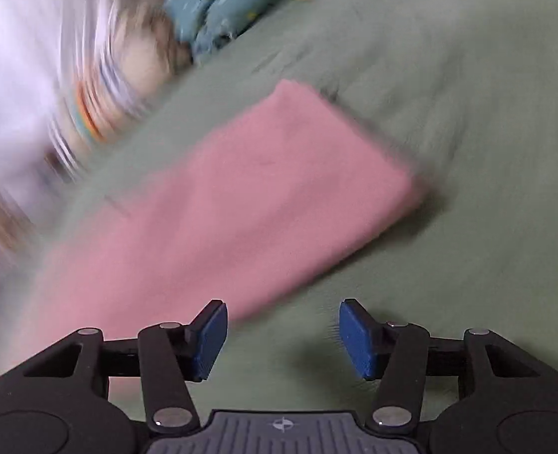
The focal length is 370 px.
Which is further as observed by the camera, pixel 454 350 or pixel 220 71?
pixel 220 71

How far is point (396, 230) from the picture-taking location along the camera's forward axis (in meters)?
0.179

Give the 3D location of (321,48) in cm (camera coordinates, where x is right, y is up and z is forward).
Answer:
(5.5, 23.2, 44.1)

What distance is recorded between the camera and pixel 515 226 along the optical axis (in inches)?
5.22

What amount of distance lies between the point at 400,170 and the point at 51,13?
1952mm

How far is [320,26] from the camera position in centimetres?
51.9

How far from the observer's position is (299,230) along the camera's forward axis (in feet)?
0.699

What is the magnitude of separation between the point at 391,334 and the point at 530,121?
0.143 m

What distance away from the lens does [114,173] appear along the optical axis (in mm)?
784

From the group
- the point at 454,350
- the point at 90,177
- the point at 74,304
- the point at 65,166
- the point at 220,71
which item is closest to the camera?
the point at 454,350

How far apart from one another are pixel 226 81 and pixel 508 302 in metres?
0.662

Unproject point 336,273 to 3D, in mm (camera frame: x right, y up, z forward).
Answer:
(29, -24, 188)

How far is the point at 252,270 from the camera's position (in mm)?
217

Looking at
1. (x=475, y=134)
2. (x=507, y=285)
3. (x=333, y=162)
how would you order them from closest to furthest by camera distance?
(x=507, y=285), (x=475, y=134), (x=333, y=162)

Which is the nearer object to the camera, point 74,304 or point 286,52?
point 74,304

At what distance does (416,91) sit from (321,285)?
15.4cm

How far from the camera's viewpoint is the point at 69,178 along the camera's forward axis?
1.388 metres

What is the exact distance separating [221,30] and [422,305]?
1230 millimetres

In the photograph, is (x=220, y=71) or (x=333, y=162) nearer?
(x=333, y=162)

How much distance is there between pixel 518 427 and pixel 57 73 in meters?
2.038

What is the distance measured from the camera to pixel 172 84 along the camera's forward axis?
3.949 ft

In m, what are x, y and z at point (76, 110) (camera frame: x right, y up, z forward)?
(-0.819, 0.466, 1.287)

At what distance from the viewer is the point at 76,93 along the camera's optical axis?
4.270 feet
